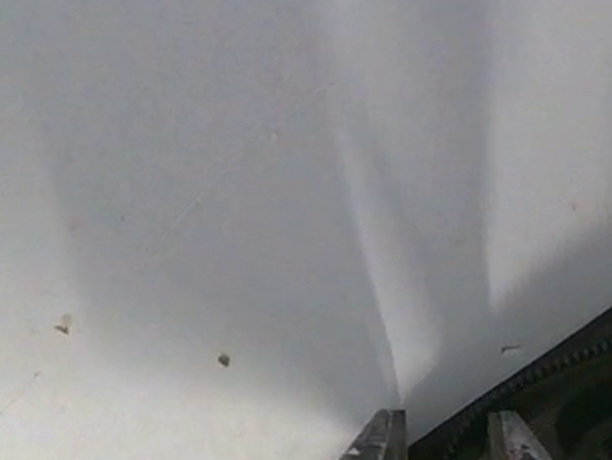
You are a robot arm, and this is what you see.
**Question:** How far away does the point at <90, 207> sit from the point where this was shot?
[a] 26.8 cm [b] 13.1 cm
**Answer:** [b]

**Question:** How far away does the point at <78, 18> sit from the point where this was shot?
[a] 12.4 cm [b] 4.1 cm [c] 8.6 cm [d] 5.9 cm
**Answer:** [a]

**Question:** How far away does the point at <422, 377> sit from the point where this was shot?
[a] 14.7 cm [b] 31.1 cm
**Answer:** [a]

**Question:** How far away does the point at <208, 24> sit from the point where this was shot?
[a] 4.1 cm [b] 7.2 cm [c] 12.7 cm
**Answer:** [c]

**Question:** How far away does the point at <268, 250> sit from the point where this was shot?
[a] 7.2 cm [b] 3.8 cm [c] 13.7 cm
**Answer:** [c]

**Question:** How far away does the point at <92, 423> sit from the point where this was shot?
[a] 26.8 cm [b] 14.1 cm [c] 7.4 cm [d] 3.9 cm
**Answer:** [b]

